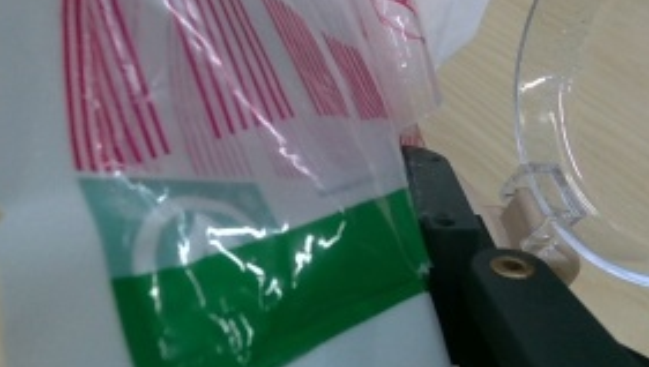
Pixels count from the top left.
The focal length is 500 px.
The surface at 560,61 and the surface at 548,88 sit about 0.3 in from each other.
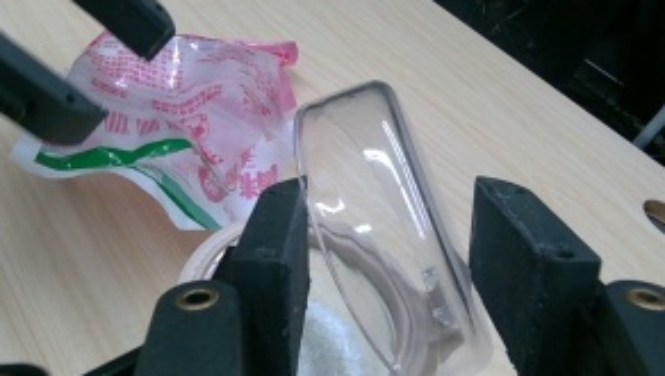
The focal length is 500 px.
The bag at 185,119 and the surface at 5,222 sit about 4.1 in from each other.
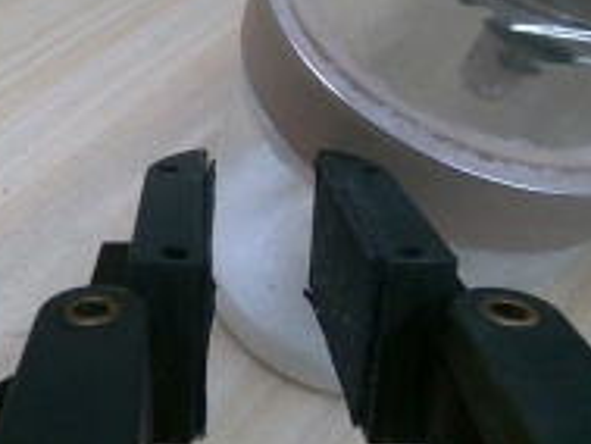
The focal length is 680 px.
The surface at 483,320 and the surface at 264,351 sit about 3.9 in from each other.
